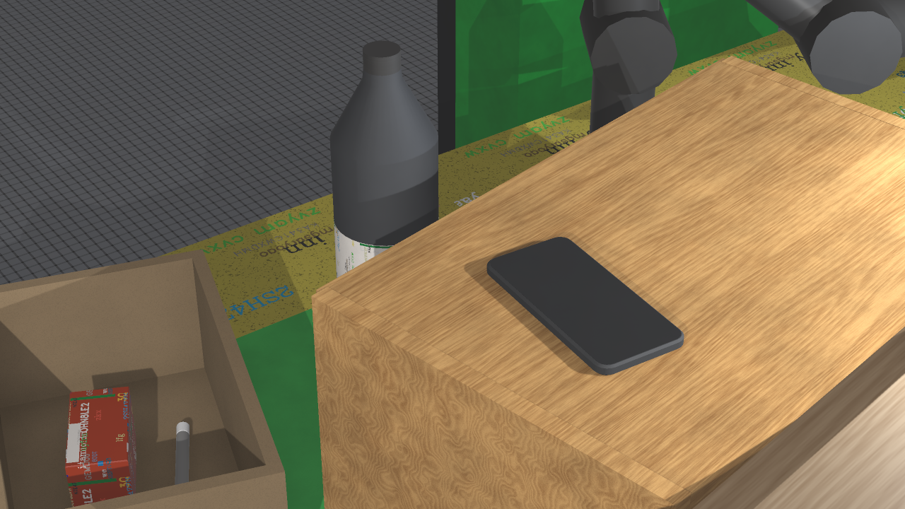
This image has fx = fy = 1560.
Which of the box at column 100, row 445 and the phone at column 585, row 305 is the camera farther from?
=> box
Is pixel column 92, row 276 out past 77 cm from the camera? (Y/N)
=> Y
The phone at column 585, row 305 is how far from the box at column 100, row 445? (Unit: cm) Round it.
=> 42
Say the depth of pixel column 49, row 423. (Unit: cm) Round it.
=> 132
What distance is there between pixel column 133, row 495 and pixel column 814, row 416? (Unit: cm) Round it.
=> 49
